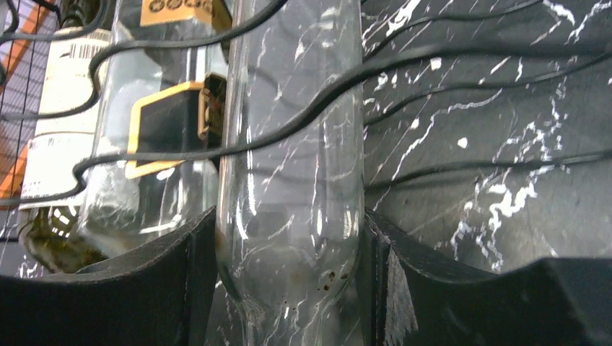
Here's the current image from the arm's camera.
**Question:** Can you see whether the point at x=166, y=122 or the point at x=54, y=122 is farther from the camera?
**Answer:** point at x=54, y=122

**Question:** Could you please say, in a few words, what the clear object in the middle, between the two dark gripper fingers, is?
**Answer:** A clear glass-like bottle

**Question:** Along the viewing direction, how far away is the spot at x=595, y=186 (centimeters)? Number only.
**Answer:** 13.3

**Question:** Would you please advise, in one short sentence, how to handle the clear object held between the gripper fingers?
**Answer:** Grip it gently but securely, and lift it slowly so it doesn't slip or catch on the dark wires.

**Question:** Distance of the spot at x=146, y=114 from the lens (centimeters)? Number only.
**Answer:** 15.5

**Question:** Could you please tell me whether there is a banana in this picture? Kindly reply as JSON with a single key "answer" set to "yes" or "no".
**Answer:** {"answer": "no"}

